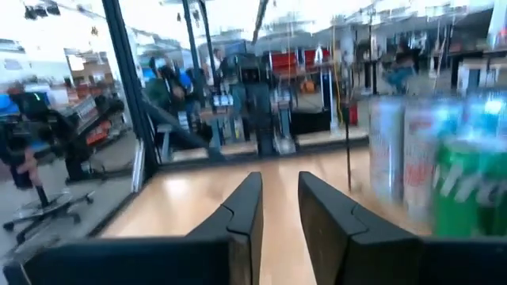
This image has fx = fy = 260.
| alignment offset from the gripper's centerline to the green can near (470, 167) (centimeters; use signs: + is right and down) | 19.3, 5.0 |
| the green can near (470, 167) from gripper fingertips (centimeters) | 23.2 |
